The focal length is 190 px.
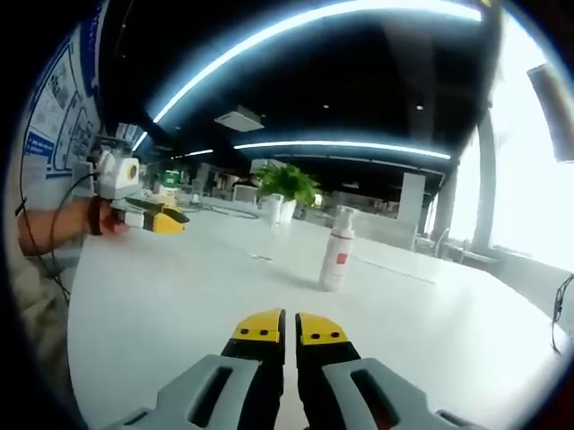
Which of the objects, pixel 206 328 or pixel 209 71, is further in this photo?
pixel 209 71

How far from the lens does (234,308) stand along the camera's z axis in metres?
0.175

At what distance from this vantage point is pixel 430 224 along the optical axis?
436.3 centimetres

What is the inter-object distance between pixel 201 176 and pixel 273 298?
18.089 feet

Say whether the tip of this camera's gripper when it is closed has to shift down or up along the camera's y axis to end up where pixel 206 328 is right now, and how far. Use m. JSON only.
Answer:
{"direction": "down", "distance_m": 0.035}

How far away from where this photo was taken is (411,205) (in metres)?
4.399

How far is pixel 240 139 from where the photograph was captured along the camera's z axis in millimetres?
4583

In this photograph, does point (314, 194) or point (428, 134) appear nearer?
point (314, 194)

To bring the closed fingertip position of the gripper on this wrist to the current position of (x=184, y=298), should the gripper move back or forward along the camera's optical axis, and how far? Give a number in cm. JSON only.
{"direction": "forward", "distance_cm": 3.4}

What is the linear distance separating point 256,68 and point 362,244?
9.082ft

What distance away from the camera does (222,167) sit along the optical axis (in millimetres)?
4923

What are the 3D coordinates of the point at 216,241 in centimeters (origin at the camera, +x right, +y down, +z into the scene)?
(-17.6, 4.5, 40.8)

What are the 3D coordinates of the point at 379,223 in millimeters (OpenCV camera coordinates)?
(551, 12, 1148)

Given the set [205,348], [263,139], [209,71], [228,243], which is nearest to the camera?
[205,348]

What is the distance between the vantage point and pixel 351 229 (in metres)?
0.262

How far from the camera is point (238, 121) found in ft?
11.940

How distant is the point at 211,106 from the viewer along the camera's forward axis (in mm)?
3160

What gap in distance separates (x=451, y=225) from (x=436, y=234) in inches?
35.15

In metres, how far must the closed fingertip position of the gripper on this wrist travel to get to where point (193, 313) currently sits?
0.110

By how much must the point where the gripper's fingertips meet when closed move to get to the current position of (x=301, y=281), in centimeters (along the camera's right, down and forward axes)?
(0.0, 3.8, 16.0)

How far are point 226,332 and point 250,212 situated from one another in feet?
3.598

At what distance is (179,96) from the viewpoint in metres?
2.577

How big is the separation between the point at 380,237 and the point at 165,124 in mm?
5621

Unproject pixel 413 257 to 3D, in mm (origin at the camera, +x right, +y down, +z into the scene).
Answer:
(529, 160, 724)

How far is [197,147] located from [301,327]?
5.792 m

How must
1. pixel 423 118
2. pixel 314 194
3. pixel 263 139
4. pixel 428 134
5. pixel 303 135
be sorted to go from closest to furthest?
pixel 314 194 → pixel 423 118 → pixel 428 134 → pixel 303 135 → pixel 263 139

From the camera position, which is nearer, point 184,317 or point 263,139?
point 184,317
